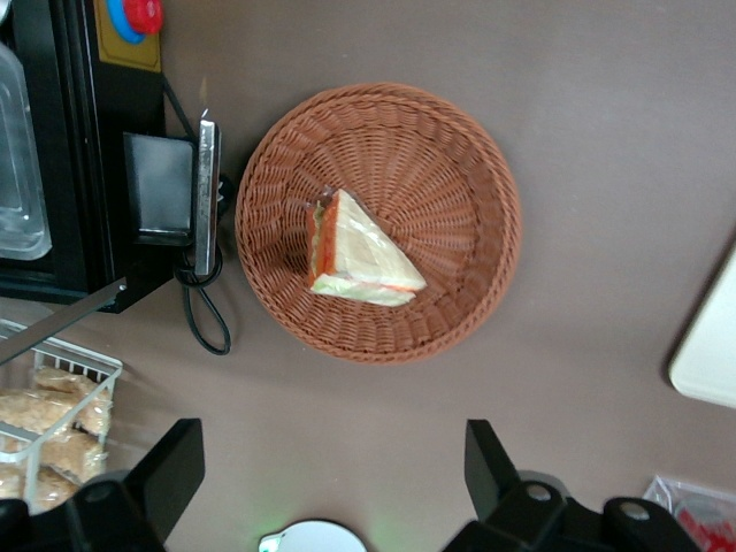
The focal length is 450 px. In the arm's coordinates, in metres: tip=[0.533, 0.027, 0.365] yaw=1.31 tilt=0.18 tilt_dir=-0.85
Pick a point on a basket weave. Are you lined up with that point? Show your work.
Basket weave: at (428, 171)
Going straight down, the gripper lands at: (388, 237)
Offset right in the image ≈ 0.039 m
Offset up in the image ≈ 0.065 m
Image right, in the arm's axes = (cos(yaw), sin(yaw)) = (cos(1.31), sin(1.31)) = (0.258, 0.966)
Image up, in the arm's axes = (-sin(yaw), cos(yaw)) = (-0.966, 0.258)
Move = offset right · image right + offset up · image up = 0.039 · (0.258, 0.966) + 0.065 · (-0.966, 0.258) = (-0.053, 0.054) m
New position = tip + move = (0.533, 0.027) + (-0.053, 0.054) = (0.480, 0.081) m
Length of the move = √((-0.053)² + 0.054²) = 0.076 m
Lined up (within 0.02 m)? 0.076 ≥ 0.02, so no
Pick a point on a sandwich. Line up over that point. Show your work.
Sandwich: at (357, 263)
Going straight down, the gripper lands at: (388, 237)
Offset right in the image ≈ -0.025 m
Offset up in the image ≈ -0.010 m
Image right, in the arm's axes = (cos(yaw), sin(yaw)) = (cos(1.31), sin(1.31)) = (0.258, 0.966)
Image up, in the arm's axes = (-sin(yaw), cos(yaw)) = (-0.966, 0.258)
Move = offset right · image right + offset up · image up = -0.025 · (0.258, 0.966) + (-0.010) · (-0.966, 0.258) = (0.003, -0.027) m
New position = tip + move = (0.533, 0.027) + (0.003, -0.027) = (0.536, 0.000) m
Length of the move = √(0.003² + (-0.027)²) = 0.027 m
Lined up to begin with (within 0.02 m)? 0.027 ≥ 0.02, so no
